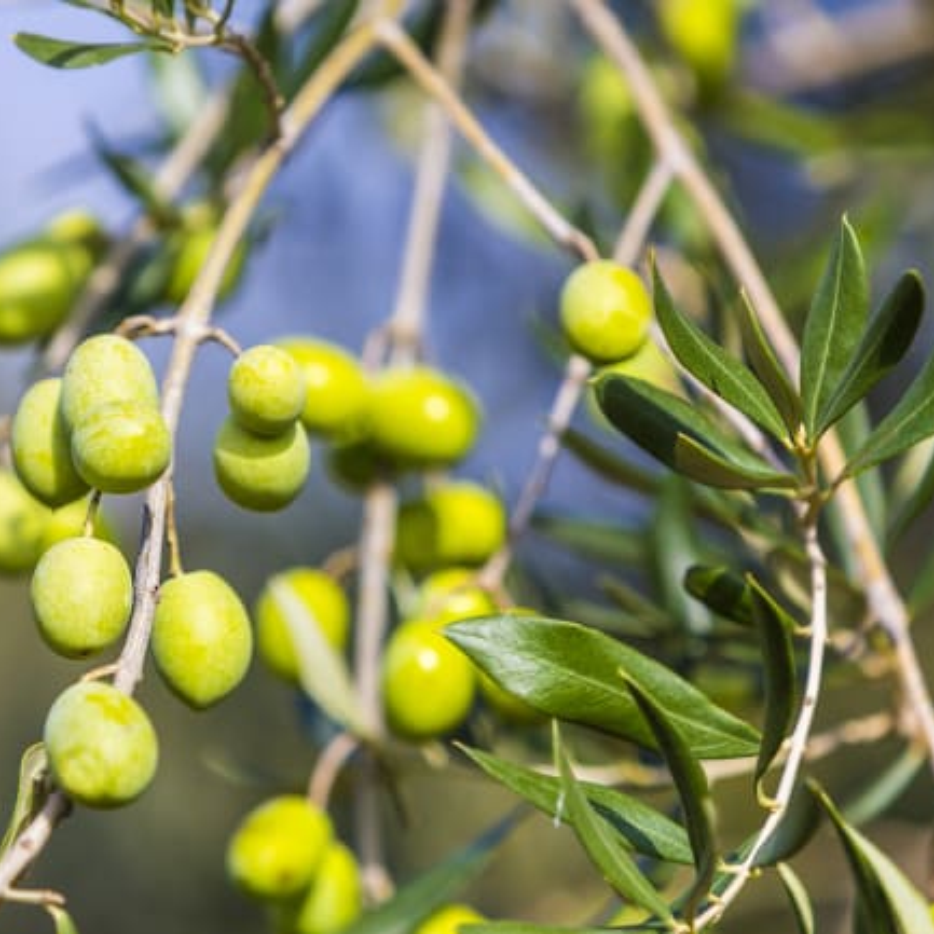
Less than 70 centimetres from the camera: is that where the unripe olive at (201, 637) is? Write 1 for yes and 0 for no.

1

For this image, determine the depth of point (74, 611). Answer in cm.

Around 31.8 centimetres.

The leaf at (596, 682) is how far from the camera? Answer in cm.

Around 34.8 centimetres.

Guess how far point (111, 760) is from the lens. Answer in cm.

Around 30.6 centimetres.

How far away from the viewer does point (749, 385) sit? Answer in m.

Around 0.345 metres.

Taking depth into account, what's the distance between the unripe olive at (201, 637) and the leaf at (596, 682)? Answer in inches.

Around 2.6 inches.

